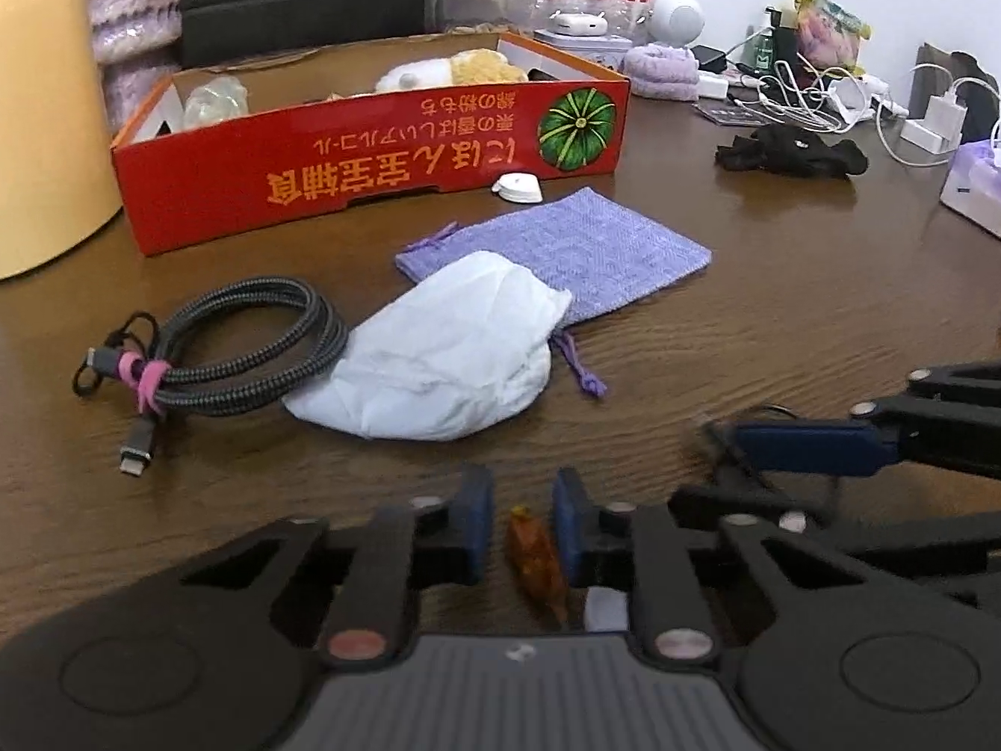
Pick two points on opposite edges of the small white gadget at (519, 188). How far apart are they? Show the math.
Real size: about 3.0 cm
Endpoints: (491, 188), (540, 188)
Size in the image = 540 - 491 = 49 px
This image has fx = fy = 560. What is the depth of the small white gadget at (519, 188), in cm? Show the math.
Depth = focal length * real size / size in the image = 560 * 3.0 / 49 = 34.3 cm
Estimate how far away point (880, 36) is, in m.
0.78
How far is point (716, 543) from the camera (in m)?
0.09
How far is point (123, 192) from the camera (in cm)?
23.3
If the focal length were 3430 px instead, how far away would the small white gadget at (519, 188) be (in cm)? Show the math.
Depth = focal length * real size / size in the image = 3430 * 3.0 / 49 = 210.0 cm
